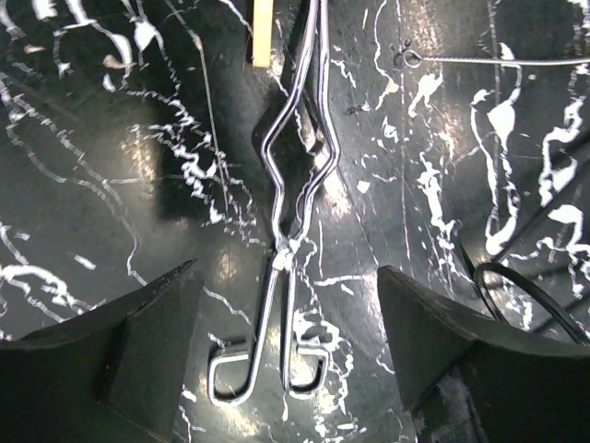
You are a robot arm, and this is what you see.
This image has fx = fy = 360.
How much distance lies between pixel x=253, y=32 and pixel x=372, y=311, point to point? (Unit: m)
About 0.168m.
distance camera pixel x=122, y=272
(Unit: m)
That's 0.180m.
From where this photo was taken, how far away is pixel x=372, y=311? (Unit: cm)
Around 22.5cm.
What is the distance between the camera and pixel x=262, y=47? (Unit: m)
About 0.137m.
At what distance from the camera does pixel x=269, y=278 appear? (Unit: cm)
Estimated at 19.5cm.
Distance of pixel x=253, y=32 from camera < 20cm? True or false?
true
